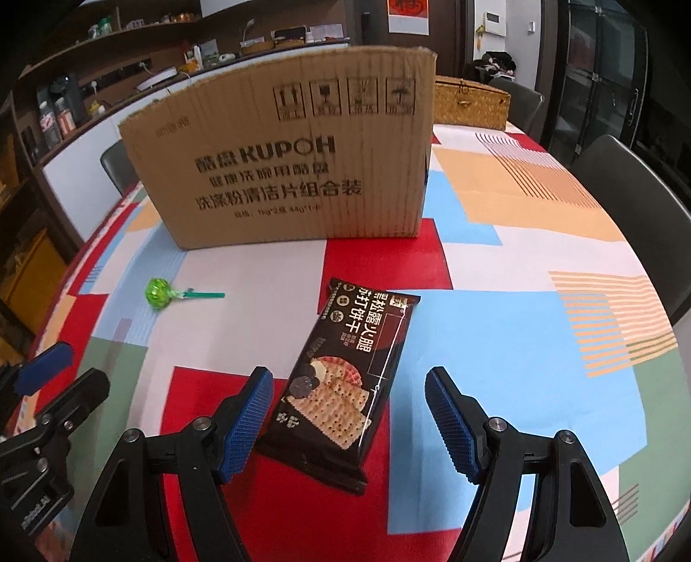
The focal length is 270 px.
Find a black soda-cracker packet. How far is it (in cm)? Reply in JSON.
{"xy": [327, 414], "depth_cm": 12.2}
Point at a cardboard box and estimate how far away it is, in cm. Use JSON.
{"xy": [310, 145], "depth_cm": 14.4}
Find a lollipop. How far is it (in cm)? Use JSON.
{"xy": [159, 293], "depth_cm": 17.6}
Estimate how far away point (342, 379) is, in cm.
13.3
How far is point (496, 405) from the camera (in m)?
0.129
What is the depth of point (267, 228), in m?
0.205
